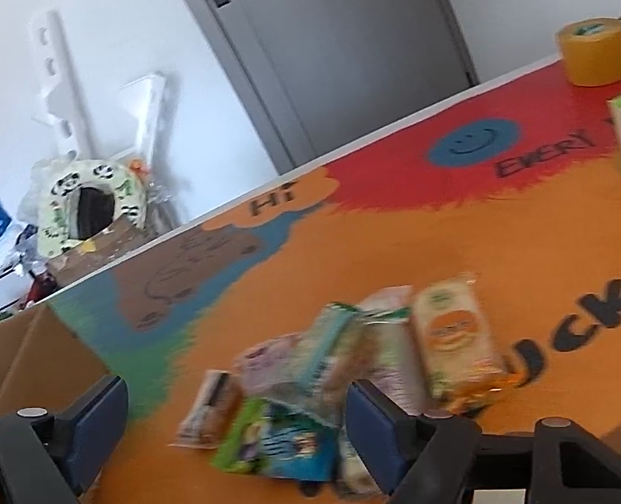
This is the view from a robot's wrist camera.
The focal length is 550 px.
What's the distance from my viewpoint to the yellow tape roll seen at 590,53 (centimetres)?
47.1 centimetres
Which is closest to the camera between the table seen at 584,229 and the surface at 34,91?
The table seen at 584,229
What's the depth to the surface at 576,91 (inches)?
19.5 inches
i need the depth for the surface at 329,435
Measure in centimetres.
26.2 centimetres
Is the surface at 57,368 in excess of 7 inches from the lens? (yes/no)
Yes
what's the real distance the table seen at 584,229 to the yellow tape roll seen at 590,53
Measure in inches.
9.8 inches
